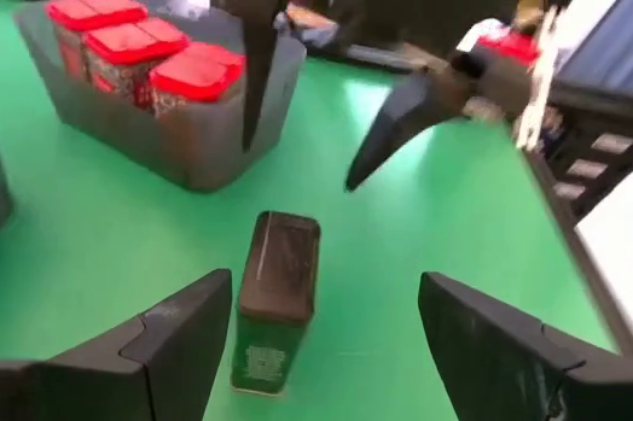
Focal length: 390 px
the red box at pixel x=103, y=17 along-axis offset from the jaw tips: 0.233m
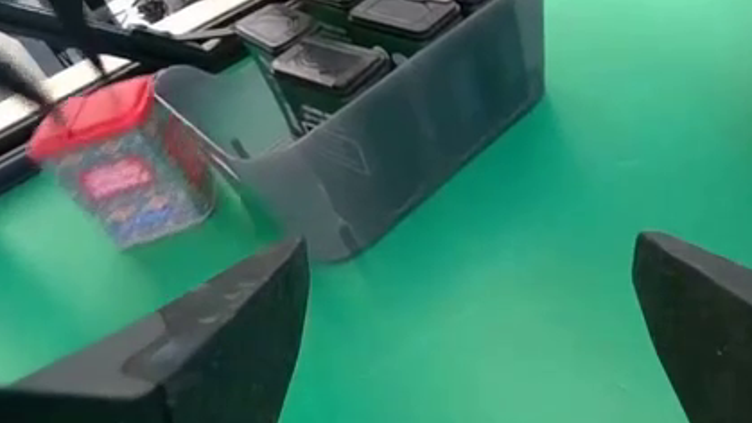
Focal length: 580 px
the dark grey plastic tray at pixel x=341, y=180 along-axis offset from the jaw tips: 0.149m
